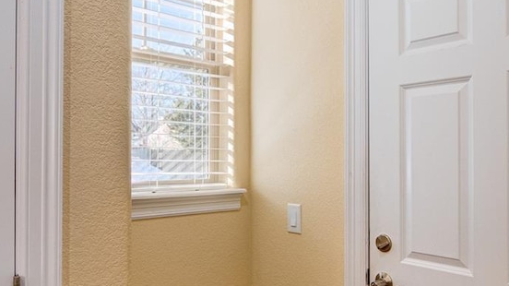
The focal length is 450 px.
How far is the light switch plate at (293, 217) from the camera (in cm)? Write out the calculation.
Endpoints: (293, 203), (294, 233)
Real span ≈ 13.3 cm
Apparent span = √((294 - 293)² + (233 - 203)²) = 30 px
Distance from the camera = focal length · real span / apparent span = 450 · 13.3 / 30 = 199.5 cm
